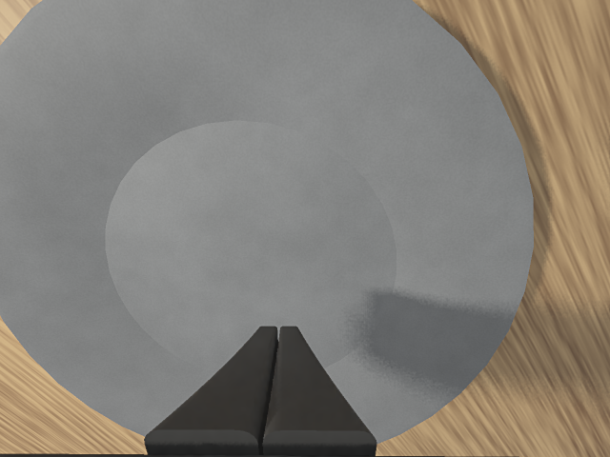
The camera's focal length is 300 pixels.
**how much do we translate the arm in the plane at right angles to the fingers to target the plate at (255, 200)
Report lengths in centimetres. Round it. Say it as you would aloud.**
One centimetre left, then four centimetres up

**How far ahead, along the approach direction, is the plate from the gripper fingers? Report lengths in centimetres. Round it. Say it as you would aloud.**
Four centimetres

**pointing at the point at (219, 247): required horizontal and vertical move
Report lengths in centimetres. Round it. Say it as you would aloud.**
Three centimetres left, then two centimetres up

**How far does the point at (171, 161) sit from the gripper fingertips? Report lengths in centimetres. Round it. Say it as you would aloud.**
Nine centimetres

